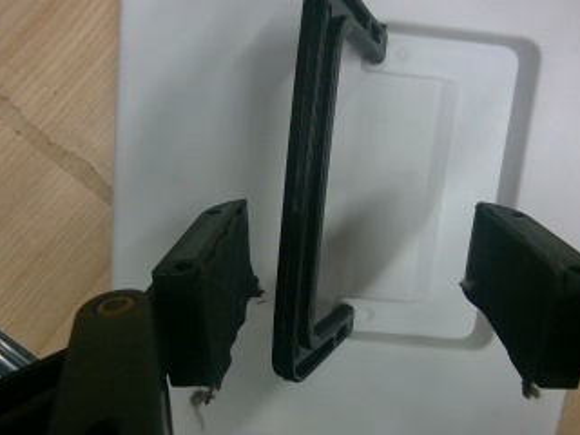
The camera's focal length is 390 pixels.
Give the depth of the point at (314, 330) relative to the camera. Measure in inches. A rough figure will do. ~4 in.
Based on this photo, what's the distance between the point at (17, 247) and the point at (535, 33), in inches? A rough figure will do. ~9 in.
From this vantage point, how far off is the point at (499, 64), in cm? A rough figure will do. ~13 cm.
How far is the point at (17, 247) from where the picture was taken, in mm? ~181 mm.
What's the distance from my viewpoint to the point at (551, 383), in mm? ~71 mm.
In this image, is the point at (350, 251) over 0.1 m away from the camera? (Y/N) Y.
